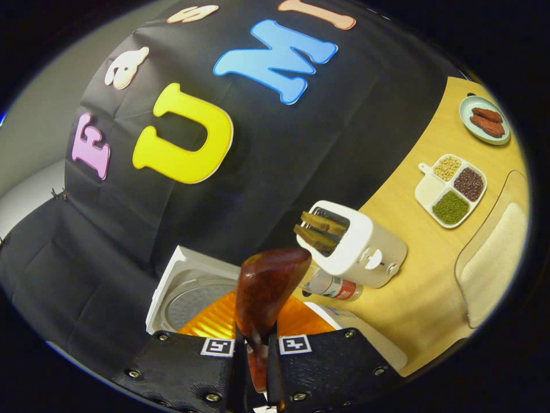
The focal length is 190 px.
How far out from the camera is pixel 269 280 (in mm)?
65

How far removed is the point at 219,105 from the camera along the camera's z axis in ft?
1.439

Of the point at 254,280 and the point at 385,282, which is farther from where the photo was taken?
the point at 385,282

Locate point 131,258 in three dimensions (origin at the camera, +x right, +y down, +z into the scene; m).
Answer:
(-0.601, 0.253, 0.574)

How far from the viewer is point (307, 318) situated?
0.090 metres

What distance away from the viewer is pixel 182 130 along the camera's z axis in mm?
460

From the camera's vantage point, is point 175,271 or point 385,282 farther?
point 385,282

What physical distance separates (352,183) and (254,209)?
33.1 centimetres

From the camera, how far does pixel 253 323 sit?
7.4cm

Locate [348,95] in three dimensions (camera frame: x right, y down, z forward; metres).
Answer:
(0.230, -0.372, 0.424)

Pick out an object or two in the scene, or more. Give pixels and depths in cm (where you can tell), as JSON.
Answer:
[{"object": "white toaster", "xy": [356, 246], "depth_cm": 26.6}, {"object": "pale wooden desk", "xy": [424, 287]}, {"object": "pale green plate", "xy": [484, 112]}]

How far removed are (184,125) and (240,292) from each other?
55.9 cm

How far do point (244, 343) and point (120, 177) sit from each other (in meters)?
0.751

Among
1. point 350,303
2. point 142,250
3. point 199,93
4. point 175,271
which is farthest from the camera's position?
point 142,250

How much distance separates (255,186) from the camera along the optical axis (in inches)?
21.80

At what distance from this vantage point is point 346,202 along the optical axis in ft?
1.909

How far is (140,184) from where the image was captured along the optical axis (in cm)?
52.4

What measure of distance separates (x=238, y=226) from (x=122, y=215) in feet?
1.633
